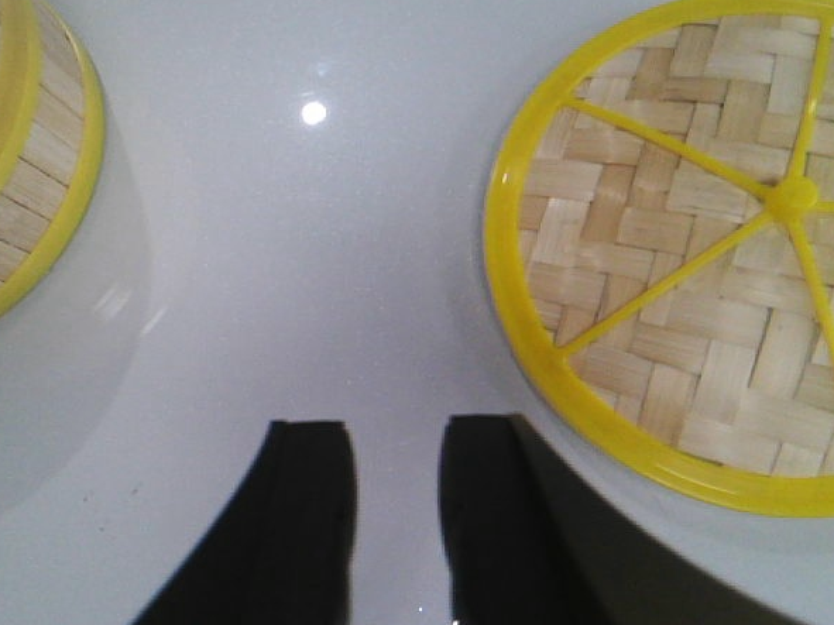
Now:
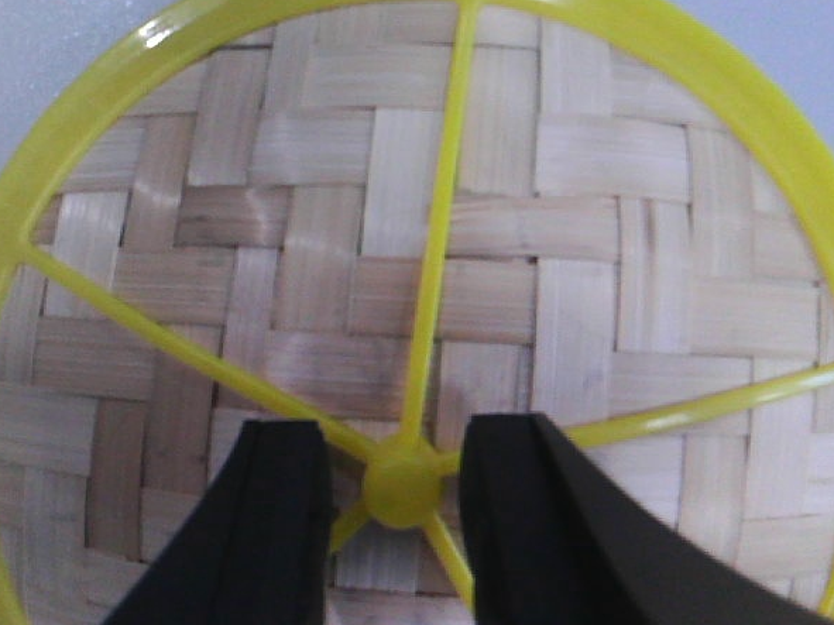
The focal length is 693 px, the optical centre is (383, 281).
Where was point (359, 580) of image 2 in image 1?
[746, 263]
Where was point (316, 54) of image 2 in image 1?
[743, 30]
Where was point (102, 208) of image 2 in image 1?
[615, 83]
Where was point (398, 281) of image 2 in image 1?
[787, 124]
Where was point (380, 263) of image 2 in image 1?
[777, 115]
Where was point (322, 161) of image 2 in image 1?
[746, 72]
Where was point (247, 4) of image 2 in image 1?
[705, 8]
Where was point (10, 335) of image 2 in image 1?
[552, 136]
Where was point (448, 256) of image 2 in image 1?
[816, 117]
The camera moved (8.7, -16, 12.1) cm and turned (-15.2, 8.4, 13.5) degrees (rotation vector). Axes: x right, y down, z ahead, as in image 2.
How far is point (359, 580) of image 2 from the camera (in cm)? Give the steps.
Same point in image 1: (746, 263)
Lens distortion: small
With the camera's turn undone = (746, 263) rotated by (15.2, -8.4, -13.5) degrees = (606, 8)
Shift in y = 8 − 580 = -572 px
Pixels from centre = 8 − 281 = -273 px
Depth = (focal length × move down − pixels from centre × move ahead) ÷ shift = (693 × (-16) − (-273) × 12.1) ÷ (-572) = (-11088 − (-3303.3)) ÷ (-572) = -7784.7 ÷ (-572) = 13.6 cm
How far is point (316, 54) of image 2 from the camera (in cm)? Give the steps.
Same point in image 1: (743, 30)
Lens distortion: small
With the camera's turn undone = (743, 30) rotated by (15.2, -8.4, -13.5) degrees = (572, -259)
Shift in y = -259 − 54 = -313 px
Pixels from centre = -259 − 281 = -540 px
Depth = (focal length × move down − pixels from centre × move ahead) ÷ shift = (693 × (-16) − (-540) × 12.1) ÷ (-313) = (-11088 − (-6534)) ÷ (-313) = -4554 ÷ (-313) = 14.5 cm
